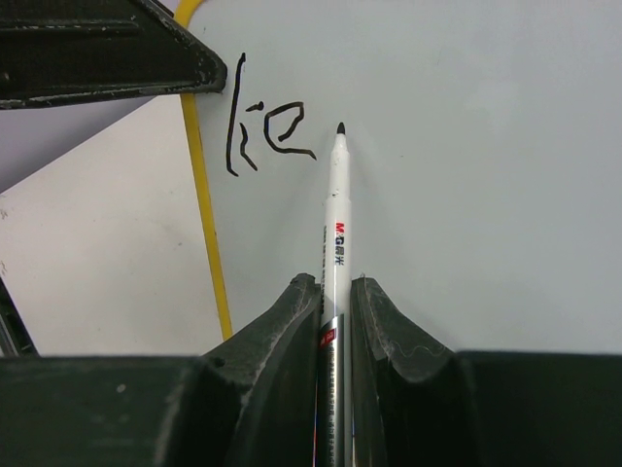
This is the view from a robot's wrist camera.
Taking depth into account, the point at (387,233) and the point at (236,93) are 3 in apart.
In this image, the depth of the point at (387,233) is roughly 7 in.
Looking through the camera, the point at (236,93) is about 7 in away.
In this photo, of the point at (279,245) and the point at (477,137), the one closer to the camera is the point at (477,137).
